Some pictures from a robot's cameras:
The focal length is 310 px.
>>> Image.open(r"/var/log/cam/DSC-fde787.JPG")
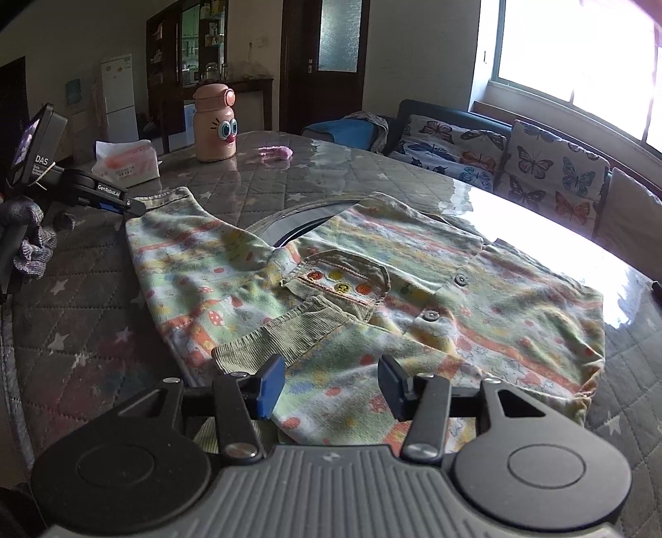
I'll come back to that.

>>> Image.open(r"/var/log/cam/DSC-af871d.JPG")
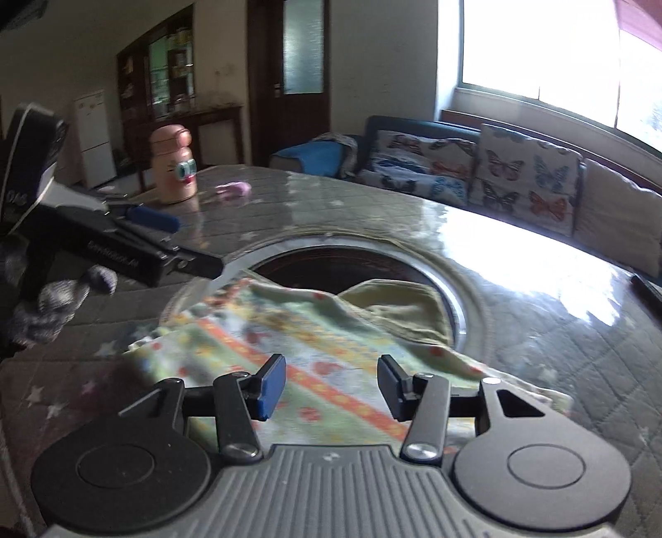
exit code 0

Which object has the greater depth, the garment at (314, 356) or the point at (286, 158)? The farther one is the point at (286, 158).
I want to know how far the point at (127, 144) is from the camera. It's about 377.4 cm away.
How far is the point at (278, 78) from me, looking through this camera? It's 232.9 cm away.
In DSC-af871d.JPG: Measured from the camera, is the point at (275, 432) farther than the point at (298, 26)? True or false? False.
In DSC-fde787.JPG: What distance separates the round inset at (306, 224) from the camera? Looks like 35.7 cm.
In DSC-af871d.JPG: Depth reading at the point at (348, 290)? The point at (348, 290) sits about 29.4 cm away.
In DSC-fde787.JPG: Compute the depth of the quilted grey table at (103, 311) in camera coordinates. 22.1 cm or so.
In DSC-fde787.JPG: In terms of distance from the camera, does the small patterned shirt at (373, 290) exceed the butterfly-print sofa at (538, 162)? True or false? False.
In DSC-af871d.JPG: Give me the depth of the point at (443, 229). Somewhere near 43.5 cm.
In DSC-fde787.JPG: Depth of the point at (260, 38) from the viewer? Roughly 211.3 cm from the viewpoint.
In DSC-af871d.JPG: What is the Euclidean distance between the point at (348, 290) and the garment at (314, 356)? Looks like 9.4 cm.
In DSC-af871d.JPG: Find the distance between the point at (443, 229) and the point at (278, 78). I'd say 270.8 cm.
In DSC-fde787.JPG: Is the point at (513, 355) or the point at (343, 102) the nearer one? The point at (513, 355) is in front.
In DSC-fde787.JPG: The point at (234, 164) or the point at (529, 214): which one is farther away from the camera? The point at (234, 164) is further.
